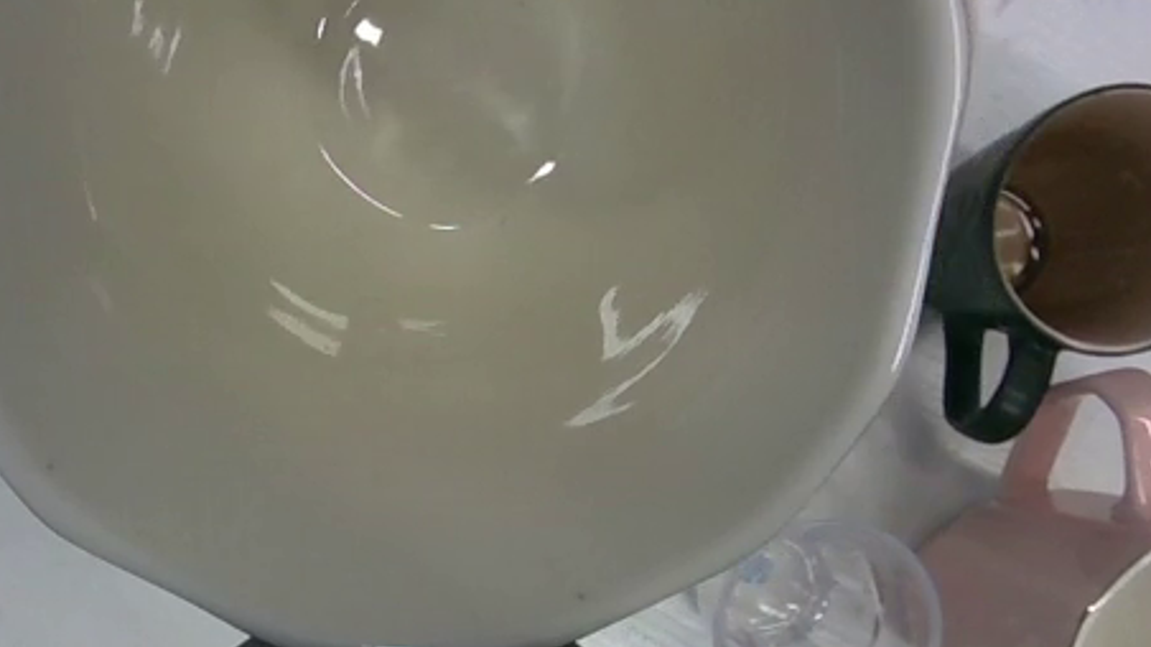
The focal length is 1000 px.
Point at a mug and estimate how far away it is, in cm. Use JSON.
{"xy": [1096, 230], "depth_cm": 29.7}
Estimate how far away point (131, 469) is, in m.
0.089
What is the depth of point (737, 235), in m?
0.098
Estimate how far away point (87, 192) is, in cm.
9.2
